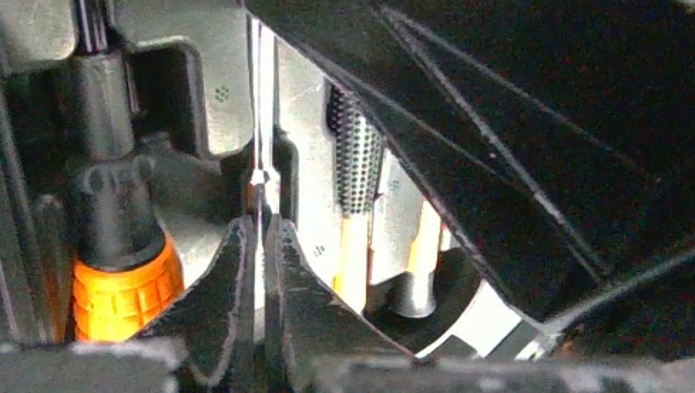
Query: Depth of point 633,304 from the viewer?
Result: 8.1 cm
